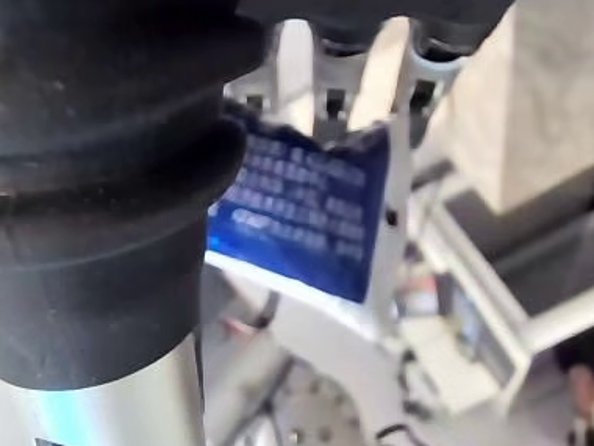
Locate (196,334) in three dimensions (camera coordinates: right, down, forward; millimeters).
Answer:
(-19, 21, 89)

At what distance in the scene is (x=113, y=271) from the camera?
66 millimetres

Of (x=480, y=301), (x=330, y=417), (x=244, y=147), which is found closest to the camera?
(x=244, y=147)

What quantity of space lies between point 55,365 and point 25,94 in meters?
0.047

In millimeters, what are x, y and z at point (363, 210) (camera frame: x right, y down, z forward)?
(18, -3, 124)

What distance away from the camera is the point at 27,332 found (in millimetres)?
68

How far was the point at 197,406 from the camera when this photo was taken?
0.352 feet

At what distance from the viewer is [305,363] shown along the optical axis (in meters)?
0.218

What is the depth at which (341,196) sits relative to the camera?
125mm

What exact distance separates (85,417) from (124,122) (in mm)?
63

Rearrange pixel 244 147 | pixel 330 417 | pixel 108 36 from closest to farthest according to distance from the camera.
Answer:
pixel 108 36
pixel 244 147
pixel 330 417

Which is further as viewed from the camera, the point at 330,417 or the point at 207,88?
the point at 330,417

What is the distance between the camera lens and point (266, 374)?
198 millimetres

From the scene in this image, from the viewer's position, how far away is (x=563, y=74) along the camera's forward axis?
0.916 feet

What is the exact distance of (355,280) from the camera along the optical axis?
0.404 feet

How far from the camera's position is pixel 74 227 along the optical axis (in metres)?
0.055

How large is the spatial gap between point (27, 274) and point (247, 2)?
0.048 meters

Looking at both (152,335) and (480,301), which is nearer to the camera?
(152,335)

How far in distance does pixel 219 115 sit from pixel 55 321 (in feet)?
0.123

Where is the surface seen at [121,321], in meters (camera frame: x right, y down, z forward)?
(-0.027, 0.015, 0.072)

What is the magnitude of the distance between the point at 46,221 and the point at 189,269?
25mm

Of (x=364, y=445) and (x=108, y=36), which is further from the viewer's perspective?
(x=364, y=445)

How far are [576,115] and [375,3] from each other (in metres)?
0.307
